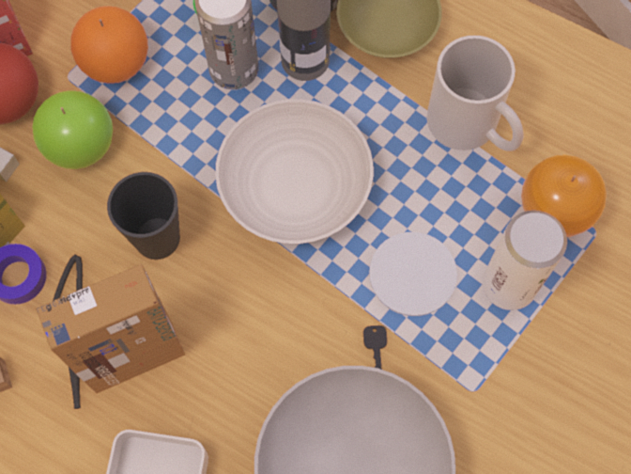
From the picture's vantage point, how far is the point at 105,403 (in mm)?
943

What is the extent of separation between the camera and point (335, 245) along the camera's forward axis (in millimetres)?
996

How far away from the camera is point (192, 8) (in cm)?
109.3

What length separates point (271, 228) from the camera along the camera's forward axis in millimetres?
988

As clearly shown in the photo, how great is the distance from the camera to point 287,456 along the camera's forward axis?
911 mm

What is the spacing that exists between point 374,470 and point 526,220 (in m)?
0.27

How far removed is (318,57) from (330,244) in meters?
0.19

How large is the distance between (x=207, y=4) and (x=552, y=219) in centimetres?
37.4

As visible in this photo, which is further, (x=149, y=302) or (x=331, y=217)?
(x=331, y=217)

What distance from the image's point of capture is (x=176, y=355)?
3.115ft

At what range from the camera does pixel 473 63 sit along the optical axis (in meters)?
1.00

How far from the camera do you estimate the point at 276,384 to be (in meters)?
0.95

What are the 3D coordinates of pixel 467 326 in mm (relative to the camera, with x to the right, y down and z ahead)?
(146, 86, 966)

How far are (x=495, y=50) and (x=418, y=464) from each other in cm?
39.8

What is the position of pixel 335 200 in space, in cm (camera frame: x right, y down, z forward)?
(2.0, -3.6, 100.6)

